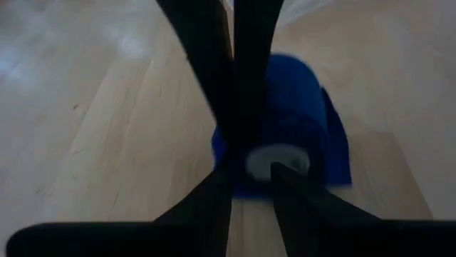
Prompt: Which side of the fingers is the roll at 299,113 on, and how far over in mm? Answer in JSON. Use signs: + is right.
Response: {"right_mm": 17}

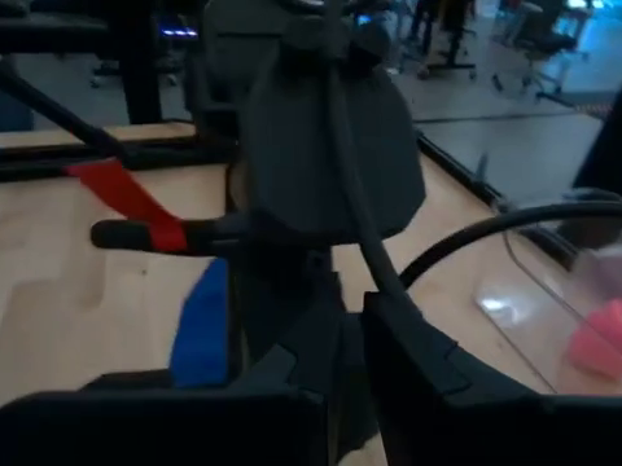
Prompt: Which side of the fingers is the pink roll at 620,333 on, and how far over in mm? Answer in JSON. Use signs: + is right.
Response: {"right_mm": 248}

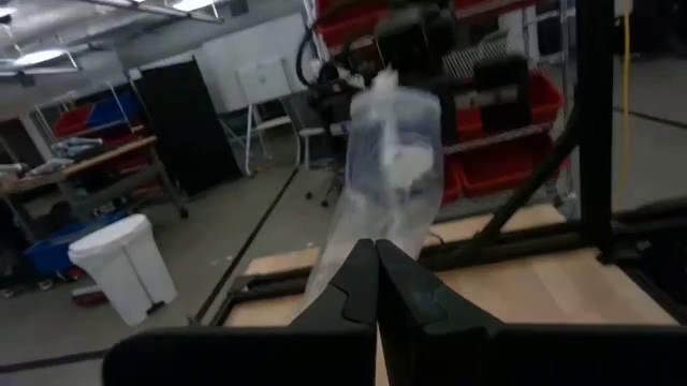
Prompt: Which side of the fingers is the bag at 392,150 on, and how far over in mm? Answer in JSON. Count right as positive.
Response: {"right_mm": 13}

